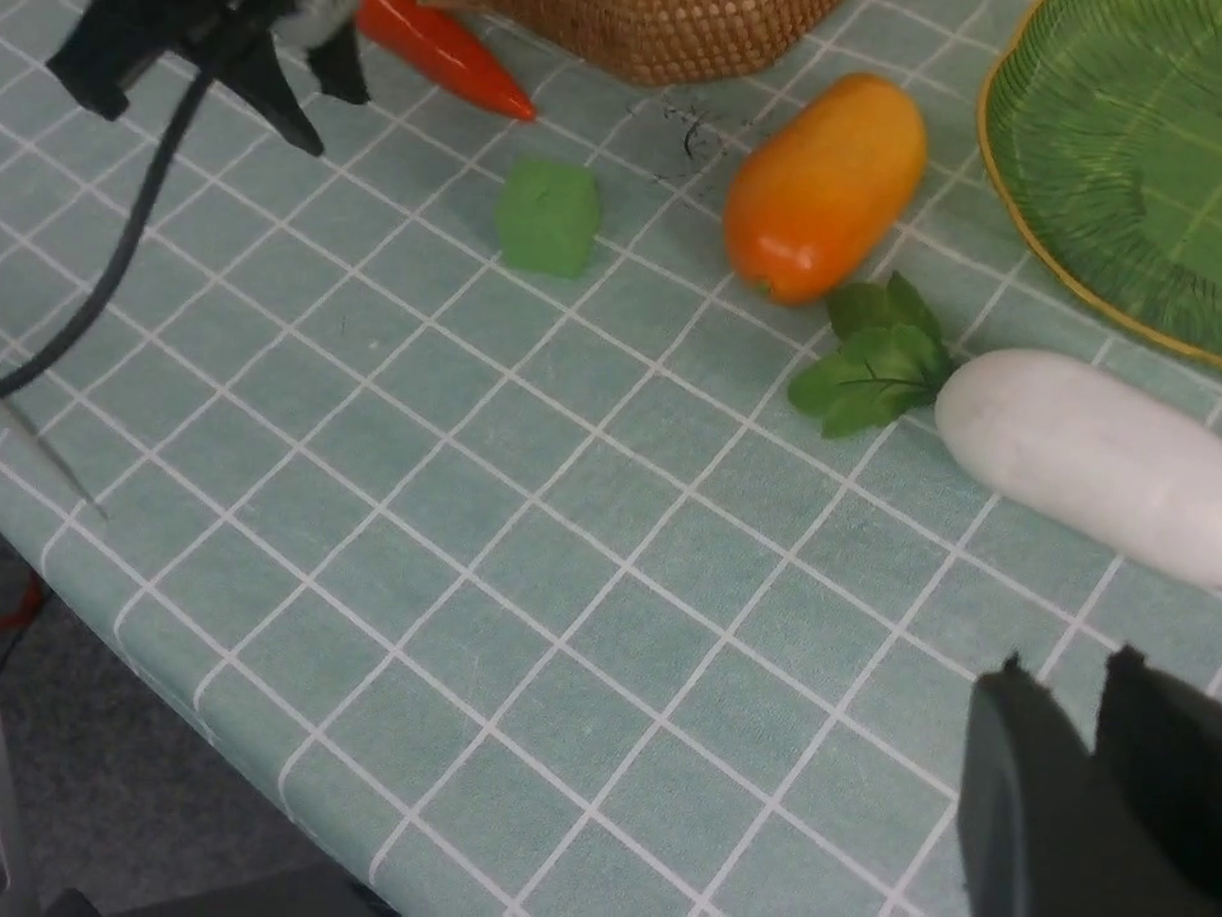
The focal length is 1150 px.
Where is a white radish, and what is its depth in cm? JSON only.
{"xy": [1064, 437], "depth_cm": 40.2}
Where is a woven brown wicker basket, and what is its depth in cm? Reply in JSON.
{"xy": [662, 42], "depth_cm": 54.3}
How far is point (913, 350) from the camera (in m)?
0.444
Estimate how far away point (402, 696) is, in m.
0.426
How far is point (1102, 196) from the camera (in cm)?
50.9
